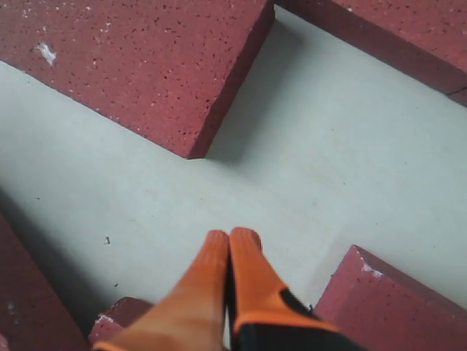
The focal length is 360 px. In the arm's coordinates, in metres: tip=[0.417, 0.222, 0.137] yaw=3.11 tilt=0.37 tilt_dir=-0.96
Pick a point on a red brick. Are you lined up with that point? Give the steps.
Red brick: pixel (419, 36)
Where the gripper would land: (273, 190)
Error right in the picture: about 0.083 m
Error up in the picture: about 0.099 m
Picture right, in the arm's axes = (cos(yaw), sin(yaw)) = (cos(3.11), sin(3.11)) = (-1.000, 0.032)
Picture up, in the arm's axes = (-sin(yaw), cos(yaw)) = (-0.032, -1.000)
Move = error right * picture right + error up * picture up = 0.083 * (-1.000, 0.032) + 0.099 * (-0.032, -1.000) = (-0.086, -0.096) m
Goal = tip + move = (0.417, 0.222) + (-0.086, -0.096) = (0.331, 0.126) m
Distance to move = sqrt((-0.086)^2 + (-0.096)^2) = 0.129 m
Lined up (within 0.02 m)? 0.129 >= 0.02, so no
